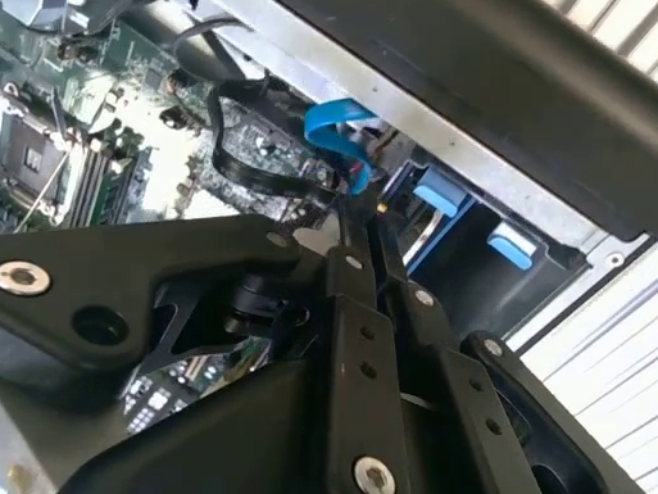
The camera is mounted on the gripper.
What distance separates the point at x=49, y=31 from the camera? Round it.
~35 cm
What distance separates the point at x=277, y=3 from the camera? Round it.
~15 cm
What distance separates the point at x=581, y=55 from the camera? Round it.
~13 cm
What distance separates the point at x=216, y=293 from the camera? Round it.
~11 cm
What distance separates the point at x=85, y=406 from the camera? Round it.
~7 cm
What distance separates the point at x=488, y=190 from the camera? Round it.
~15 cm
